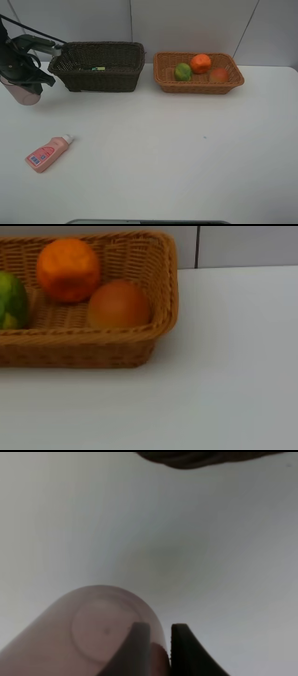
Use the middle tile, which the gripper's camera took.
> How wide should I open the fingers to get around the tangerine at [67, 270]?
7.3 centimetres
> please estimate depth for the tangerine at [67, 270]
56.8 centimetres
